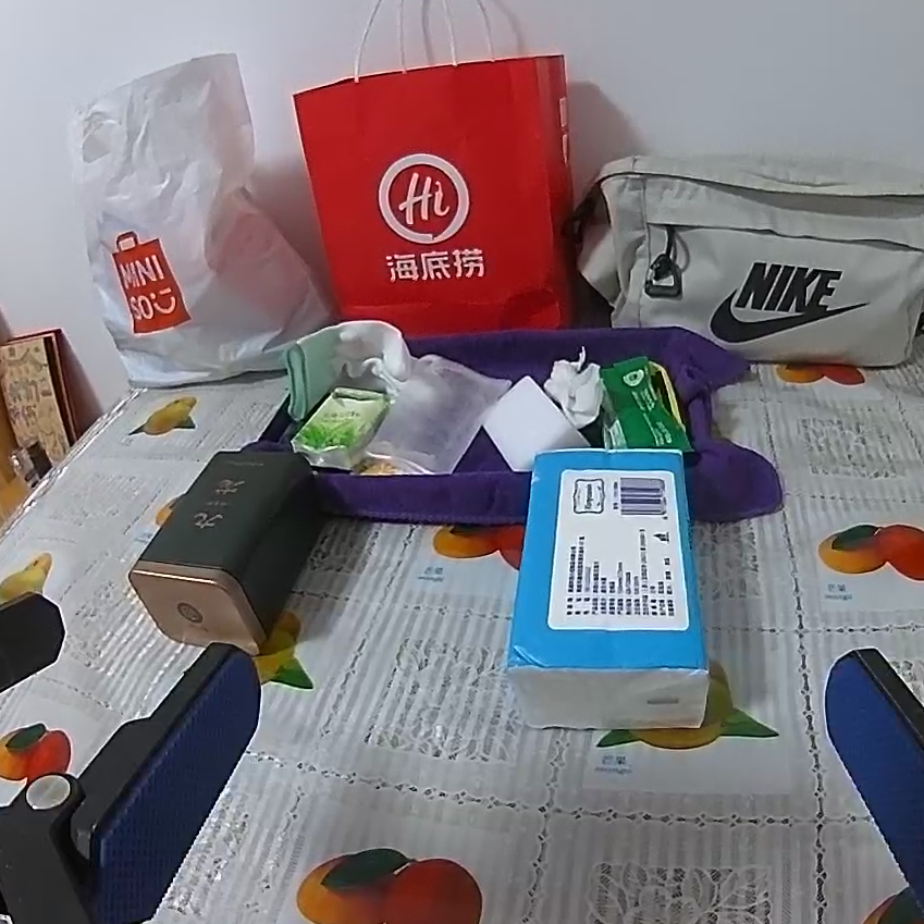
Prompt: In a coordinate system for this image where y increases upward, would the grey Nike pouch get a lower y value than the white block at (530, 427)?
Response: no

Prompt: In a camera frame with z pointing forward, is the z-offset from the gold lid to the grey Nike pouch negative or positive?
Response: positive

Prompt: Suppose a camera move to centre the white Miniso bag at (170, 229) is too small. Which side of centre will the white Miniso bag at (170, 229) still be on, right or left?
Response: left

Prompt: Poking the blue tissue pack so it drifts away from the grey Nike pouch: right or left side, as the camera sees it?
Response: right

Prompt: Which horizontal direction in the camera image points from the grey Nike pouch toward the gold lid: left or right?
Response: left

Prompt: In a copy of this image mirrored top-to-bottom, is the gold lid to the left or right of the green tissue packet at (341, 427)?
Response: left

